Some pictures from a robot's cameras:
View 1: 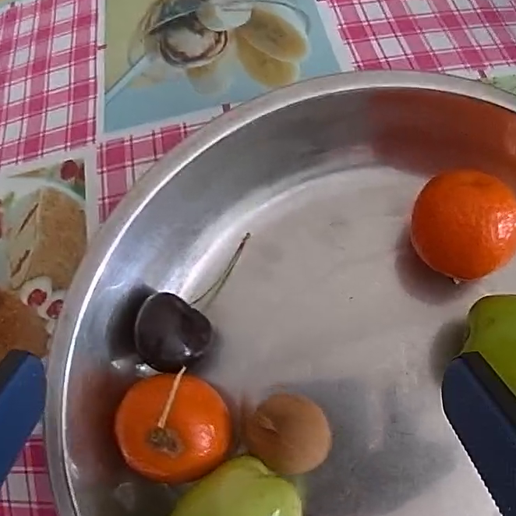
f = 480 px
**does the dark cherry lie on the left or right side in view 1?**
left

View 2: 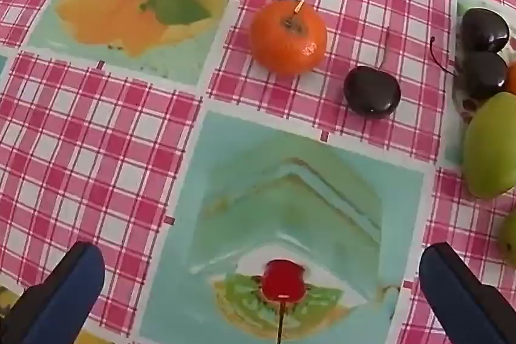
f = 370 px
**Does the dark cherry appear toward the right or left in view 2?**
right

